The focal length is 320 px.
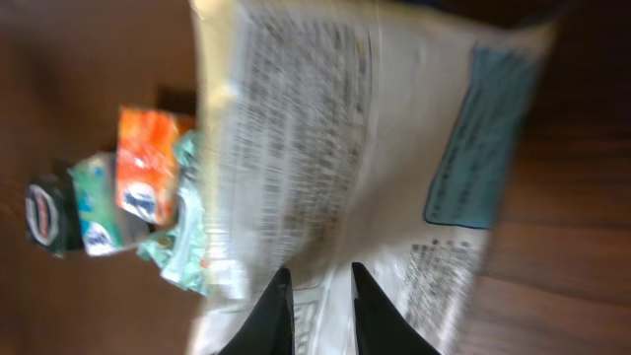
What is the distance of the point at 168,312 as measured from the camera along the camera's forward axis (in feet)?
0.835

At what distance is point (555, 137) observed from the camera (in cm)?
12.9

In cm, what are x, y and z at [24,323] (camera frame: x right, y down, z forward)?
(-34.9, 17.9, 38.4)

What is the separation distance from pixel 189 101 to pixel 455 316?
0.206 metres

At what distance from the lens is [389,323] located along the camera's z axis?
6.1 centimetres

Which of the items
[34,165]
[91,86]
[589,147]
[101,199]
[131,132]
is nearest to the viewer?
[589,147]

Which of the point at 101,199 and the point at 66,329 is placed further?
the point at 66,329

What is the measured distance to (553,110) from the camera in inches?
5.06

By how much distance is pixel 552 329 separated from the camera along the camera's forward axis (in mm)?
135

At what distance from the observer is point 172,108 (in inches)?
9.11

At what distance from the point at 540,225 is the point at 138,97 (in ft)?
0.890

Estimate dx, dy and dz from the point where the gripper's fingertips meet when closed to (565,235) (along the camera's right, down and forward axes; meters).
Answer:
(0.104, -0.011, 0.035)

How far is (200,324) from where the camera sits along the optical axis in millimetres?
237

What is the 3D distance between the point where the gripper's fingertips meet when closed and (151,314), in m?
0.232

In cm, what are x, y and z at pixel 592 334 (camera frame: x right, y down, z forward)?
(11.4, 6.4, 12.9)

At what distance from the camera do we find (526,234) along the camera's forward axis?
13.7 cm

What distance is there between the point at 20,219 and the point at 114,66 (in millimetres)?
247

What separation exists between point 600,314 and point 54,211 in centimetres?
37.5

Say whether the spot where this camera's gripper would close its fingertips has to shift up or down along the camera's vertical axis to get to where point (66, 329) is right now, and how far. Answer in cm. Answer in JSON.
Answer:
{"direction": "down", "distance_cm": 12.9}

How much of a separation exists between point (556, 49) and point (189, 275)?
21.4cm

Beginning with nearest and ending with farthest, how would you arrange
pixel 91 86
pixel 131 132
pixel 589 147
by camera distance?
pixel 589 147 < pixel 131 132 < pixel 91 86

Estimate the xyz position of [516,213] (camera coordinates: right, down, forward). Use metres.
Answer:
(0.088, 0.016, 0.138)

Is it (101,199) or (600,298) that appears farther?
(101,199)

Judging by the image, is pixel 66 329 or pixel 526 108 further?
pixel 66 329

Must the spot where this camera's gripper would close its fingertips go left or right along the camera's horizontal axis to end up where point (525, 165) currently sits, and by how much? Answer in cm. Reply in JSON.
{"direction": "right", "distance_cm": 9.0}

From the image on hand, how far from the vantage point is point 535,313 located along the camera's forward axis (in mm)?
137

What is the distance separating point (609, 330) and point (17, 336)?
57.4cm
